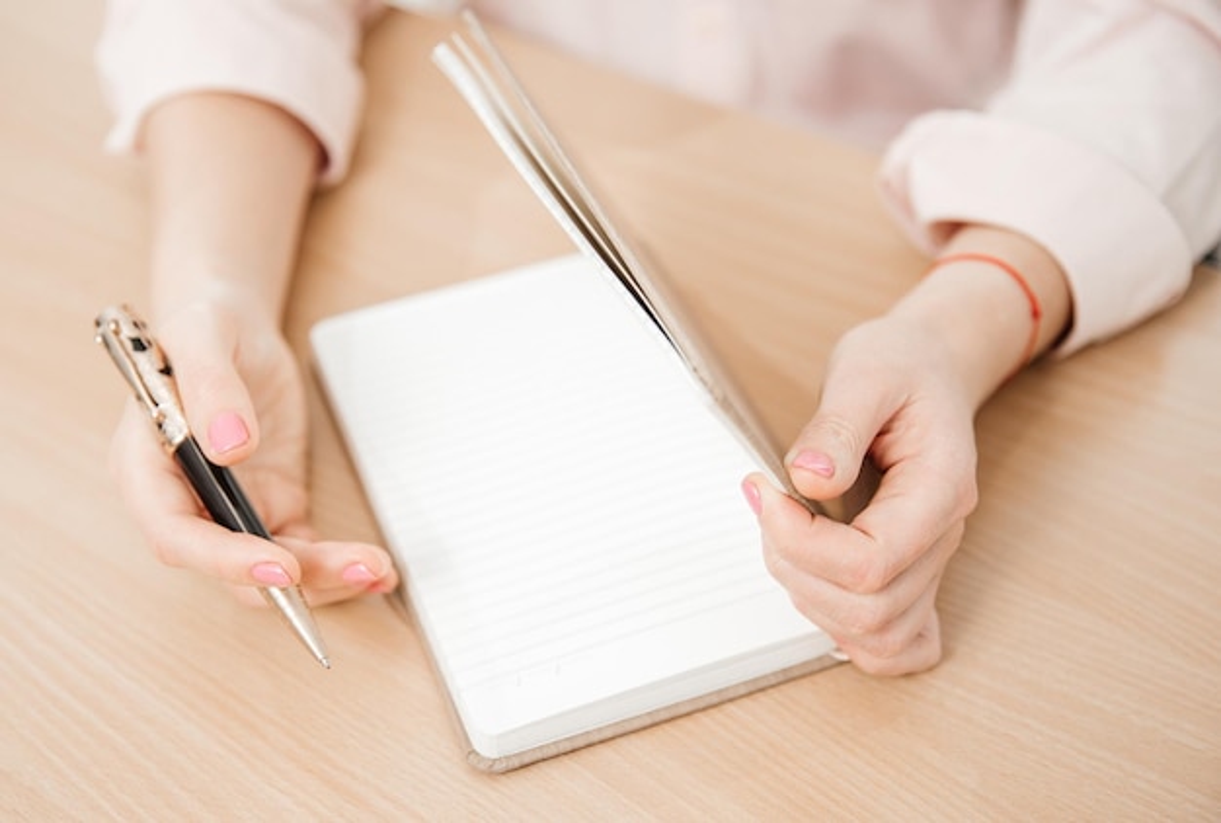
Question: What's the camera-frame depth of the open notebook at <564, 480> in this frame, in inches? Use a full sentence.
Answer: The open notebook at <564, 480> is at a depth of 23.1 inches.

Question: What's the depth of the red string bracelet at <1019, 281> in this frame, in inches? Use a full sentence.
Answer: The red string bracelet at <1019, 281> is at a depth of 24.9 inches.

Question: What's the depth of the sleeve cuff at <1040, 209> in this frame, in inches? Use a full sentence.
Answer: The sleeve cuff at <1040, 209> is at a depth of 25.2 inches.

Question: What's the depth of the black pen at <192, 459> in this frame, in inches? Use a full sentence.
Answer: The black pen at <192, 459> is at a depth of 21.8 inches.

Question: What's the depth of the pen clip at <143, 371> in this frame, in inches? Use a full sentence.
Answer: The pen clip at <143, 371> is at a depth of 22.5 inches.

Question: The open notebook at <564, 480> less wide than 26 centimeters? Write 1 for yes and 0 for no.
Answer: 1

